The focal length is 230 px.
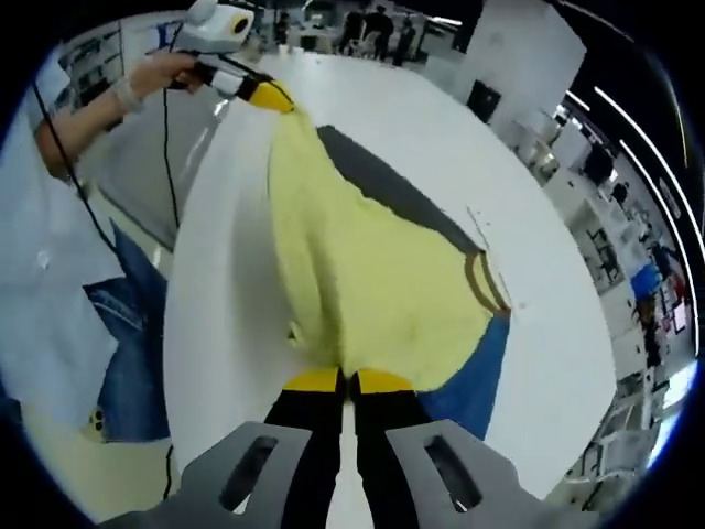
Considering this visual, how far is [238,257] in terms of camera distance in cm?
30.3

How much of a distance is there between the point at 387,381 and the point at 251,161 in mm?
463

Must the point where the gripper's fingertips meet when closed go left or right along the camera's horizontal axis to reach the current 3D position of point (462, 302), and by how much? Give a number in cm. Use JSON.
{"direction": "right", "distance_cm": 16.7}

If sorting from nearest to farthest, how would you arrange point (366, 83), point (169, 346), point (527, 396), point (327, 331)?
point (327, 331) < point (169, 346) < point (527, 396) < point (366, 83)

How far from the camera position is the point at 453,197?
471 millimetres

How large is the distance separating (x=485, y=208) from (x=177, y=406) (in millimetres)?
685

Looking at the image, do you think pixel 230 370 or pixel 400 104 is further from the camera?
pixel 400 104

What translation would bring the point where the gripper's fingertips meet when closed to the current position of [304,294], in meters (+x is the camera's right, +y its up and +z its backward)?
(-0.039, 0.037, -0.015)

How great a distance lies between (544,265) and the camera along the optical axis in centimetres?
44.3

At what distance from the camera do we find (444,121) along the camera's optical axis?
0.748 metres

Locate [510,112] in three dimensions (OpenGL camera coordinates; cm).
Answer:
(182.5, 172.0, -172.8)

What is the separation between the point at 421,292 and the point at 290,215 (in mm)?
225

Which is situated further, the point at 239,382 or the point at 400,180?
the point at 400,180

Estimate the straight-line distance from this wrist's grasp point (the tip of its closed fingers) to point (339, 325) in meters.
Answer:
0.027

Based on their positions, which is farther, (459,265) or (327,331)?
(459,265)

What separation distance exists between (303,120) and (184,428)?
0.385m

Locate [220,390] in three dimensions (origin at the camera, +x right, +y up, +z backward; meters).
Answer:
(-0.148, -0.145, -0.214)

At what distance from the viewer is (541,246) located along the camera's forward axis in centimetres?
47.8

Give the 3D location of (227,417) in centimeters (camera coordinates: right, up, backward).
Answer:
(-13.9, -17.4, -20.0)

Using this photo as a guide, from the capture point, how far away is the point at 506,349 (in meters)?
0.309

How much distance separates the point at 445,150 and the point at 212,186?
2.037 ft

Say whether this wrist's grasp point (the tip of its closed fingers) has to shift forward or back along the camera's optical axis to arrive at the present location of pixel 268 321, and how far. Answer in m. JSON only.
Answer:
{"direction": "forward", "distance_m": 0.142}

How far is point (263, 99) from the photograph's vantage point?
19.4 cm

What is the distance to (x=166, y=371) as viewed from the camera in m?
0.203

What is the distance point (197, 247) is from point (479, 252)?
1.587 feet

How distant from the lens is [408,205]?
42.2cm

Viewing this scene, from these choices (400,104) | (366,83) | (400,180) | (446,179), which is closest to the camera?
(400,180)
